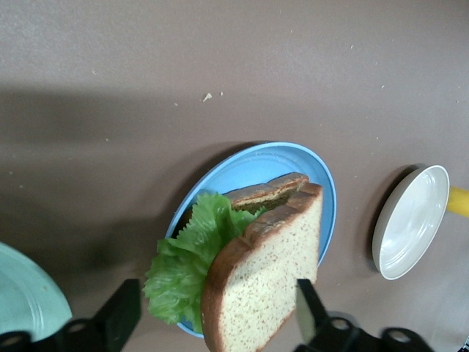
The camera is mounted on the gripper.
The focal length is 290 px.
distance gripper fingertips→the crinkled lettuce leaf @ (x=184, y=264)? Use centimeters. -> 5.9 cm.
